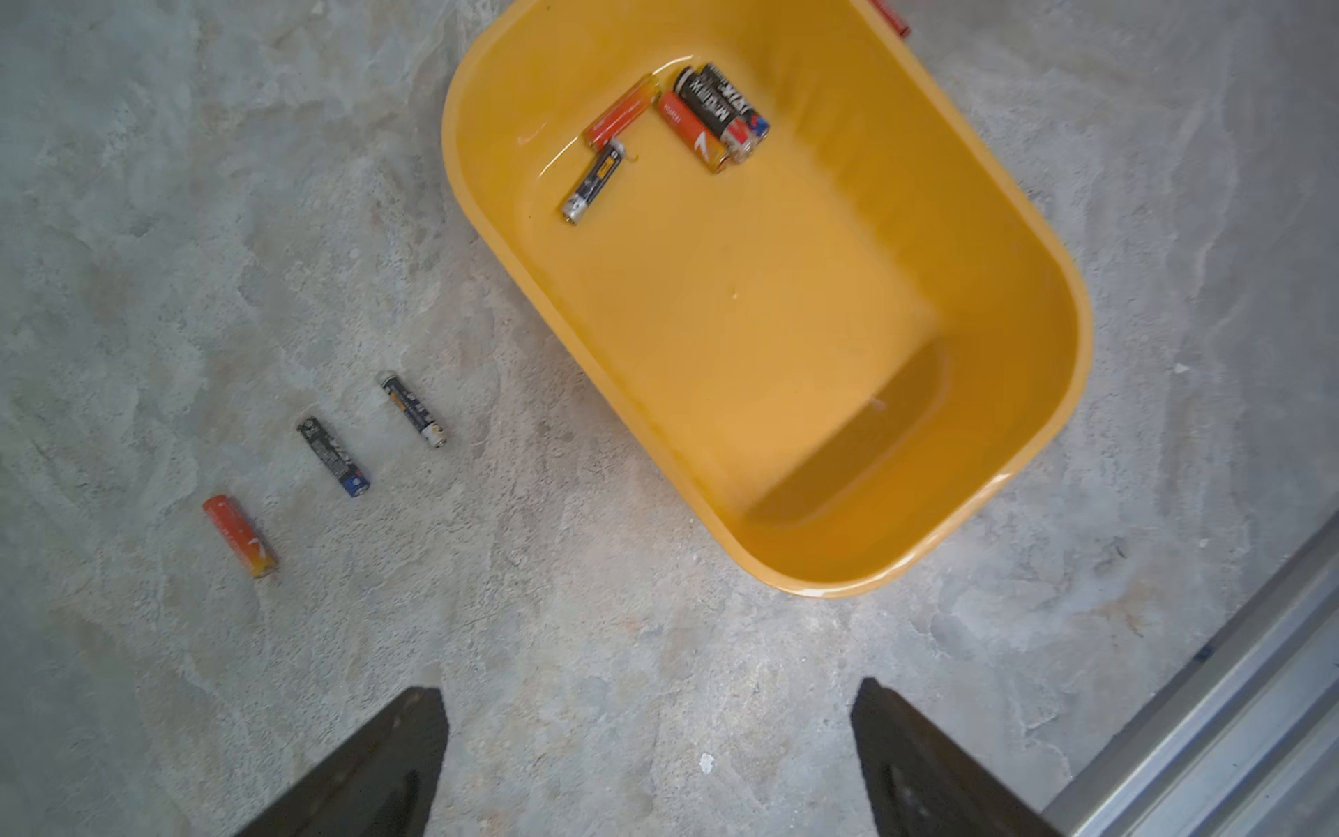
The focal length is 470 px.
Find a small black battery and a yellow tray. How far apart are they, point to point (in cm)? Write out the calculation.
Small black battery: at (318, 437), depth ≈ 22.7 cm
Yellow tray: at (820, 315), depth ≈ 23.3 cm
Gap across the image ≈ 25.2 cm
Depth gap = 23.3 - 22.7 = 0.6 cm
Total distance = √(gap across the image² + depth gap²) = √(25.2² + 0.6²) = 25.2 cm
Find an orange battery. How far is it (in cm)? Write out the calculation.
Position in the image: (220, 510)
Edge pixels: (212, 497), (266, 574)
Apparent size = √((266 - 212)² + (574 - 497)²) = 94 px
True size ≈ 4.5 cm
Depth = focal length · true size / apparent size = 470 · 4.5 / 94 = 22.5 cm
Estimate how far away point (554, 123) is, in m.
0.227
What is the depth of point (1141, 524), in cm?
23.5
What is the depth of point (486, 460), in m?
0.234
